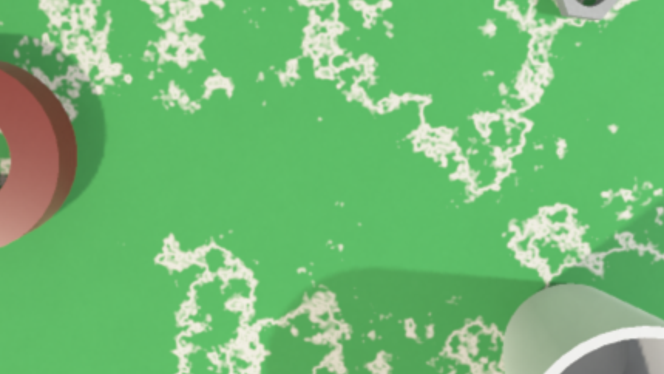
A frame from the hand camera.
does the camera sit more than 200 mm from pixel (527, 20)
Yep.

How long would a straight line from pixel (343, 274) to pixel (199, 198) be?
57 mm.

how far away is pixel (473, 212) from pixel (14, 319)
167 mm.

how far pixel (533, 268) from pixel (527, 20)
86 mm.

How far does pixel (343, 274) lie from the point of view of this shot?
307 mm.

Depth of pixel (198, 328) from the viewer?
311 mm.

